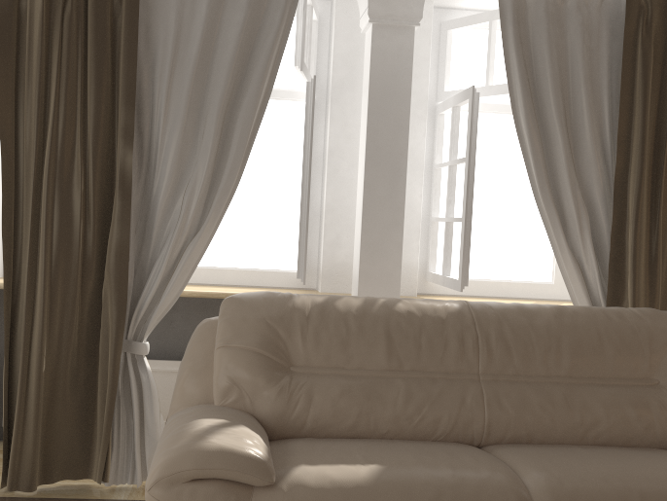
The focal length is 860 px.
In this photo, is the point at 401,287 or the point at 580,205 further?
the point at 401,287

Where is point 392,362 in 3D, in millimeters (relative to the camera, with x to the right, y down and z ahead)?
(197, 377, 2907)

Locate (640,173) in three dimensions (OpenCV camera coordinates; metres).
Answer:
(1.28, -0.32, 3.65)

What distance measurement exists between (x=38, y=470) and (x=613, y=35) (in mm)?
3035

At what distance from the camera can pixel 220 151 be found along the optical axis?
11.9 feet

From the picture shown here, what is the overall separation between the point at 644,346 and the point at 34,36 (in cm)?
259

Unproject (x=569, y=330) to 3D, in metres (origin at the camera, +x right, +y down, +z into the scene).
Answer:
(0.83, 0.28, 3.05)

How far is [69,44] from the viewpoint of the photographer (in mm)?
3405

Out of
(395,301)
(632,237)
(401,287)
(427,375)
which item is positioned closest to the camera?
(427,375)

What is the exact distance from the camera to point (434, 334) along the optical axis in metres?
2.96

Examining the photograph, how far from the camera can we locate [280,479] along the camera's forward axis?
2350 mm

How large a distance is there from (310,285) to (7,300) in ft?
5.21

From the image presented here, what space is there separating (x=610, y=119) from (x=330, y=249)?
1.47m

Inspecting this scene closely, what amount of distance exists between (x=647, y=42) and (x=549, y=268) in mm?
1404

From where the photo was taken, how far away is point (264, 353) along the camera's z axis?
2.84 metres

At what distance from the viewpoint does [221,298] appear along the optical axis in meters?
4.08

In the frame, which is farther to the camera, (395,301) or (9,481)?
(9,481)

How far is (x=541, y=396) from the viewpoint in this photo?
290 centimetres

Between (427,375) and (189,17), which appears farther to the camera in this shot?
(189,17)

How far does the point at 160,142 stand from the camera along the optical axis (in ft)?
11.6

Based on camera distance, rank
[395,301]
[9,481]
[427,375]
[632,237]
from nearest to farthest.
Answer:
[427,375] → [395,301] → [9,481] → [632,237]

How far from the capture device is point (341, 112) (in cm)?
435

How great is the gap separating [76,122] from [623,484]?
2.42 meters
